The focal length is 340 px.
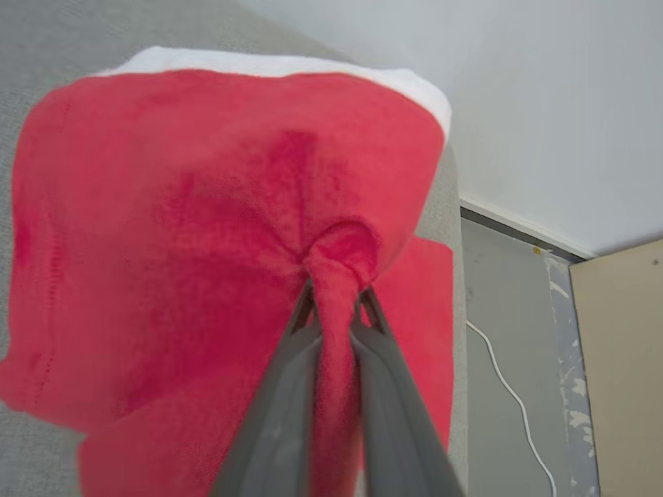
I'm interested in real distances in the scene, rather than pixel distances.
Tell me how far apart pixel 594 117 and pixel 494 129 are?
0.506 feet

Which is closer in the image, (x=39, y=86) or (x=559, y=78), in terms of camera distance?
(x=39, y=86)

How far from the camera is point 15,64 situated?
0.205 metres

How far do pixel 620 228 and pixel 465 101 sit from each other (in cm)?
55.3

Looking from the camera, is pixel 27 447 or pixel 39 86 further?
pixel 39 86

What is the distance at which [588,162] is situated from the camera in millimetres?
603

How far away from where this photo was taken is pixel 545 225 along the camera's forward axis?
2.573 feet

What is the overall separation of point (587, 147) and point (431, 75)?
0.318 metres

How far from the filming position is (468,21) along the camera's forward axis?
43.7 centimetres

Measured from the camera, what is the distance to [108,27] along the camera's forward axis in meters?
0.243

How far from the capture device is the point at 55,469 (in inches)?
6.02

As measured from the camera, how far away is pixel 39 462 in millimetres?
151

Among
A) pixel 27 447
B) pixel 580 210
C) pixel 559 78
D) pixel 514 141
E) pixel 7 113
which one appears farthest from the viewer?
pixel 580 210

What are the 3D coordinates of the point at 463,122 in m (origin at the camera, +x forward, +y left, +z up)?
(0.574, -0.224, 0.214)

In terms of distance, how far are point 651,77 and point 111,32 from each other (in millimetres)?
648

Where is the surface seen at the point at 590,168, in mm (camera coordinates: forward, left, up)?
(616, -493, 153)

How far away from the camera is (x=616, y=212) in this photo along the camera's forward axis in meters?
0.710

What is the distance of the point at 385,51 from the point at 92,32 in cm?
36.9

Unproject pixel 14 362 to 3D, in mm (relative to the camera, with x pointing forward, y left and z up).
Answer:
(157, 151, -54)

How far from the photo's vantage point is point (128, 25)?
25.1 centimetres

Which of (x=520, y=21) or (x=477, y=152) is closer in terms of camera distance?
(x=520, y=21)

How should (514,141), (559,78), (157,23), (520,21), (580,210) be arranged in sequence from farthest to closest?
1. (580,210)
2. (514,141)
3. (559,78)
4. (520,21)
5. (157,23)

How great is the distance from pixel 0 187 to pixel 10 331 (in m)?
0.076
